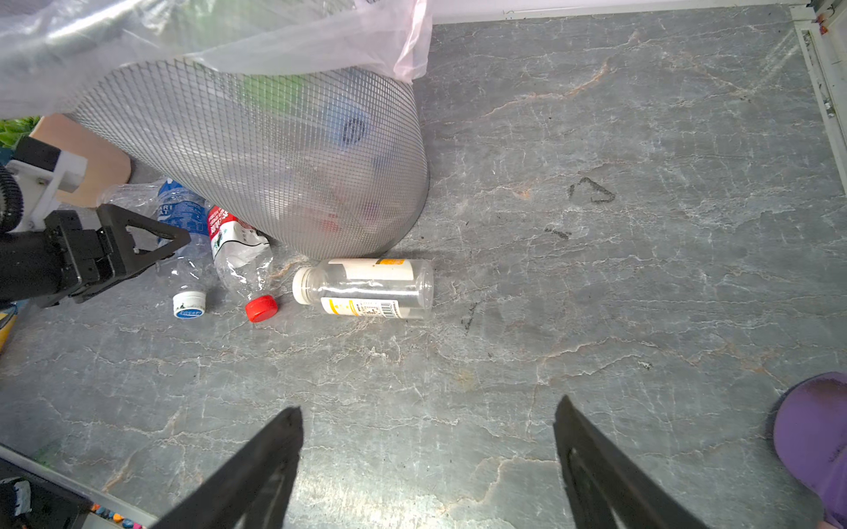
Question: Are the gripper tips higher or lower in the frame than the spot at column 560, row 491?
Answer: In the frame, the gripper tips appear higher than the spot at column 560, row 491.

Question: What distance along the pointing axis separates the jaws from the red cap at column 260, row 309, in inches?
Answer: Depth-wise, along the approach, the red cap at column 260, row 309 lies in front of the fingers by 8.7 in.

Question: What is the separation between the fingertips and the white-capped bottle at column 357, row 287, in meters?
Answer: The white-capped bottle at column 357, row 287 is located 0.219 m from the end effector's fingertips.

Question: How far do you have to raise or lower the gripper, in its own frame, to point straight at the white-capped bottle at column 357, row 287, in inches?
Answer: In gripper coordinates, the vertical correction needed to align with the white-capped bottle at column 357, row 287 is 3.0 in down.

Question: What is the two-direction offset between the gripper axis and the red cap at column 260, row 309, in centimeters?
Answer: The sideways and vertical offset from the gripper's axis to the red cap at column 260, row 309 is 19.1 cm left and 12.0 cm down.

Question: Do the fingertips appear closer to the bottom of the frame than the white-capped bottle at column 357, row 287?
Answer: Yes.

